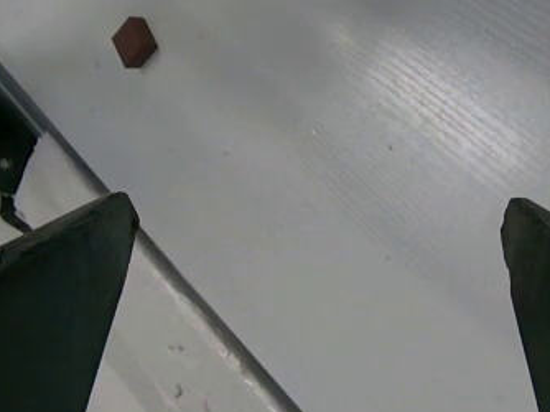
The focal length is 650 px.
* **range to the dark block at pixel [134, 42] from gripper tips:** 39.2 centimeters.
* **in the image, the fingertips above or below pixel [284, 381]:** Above.
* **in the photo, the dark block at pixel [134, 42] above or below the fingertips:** Above.
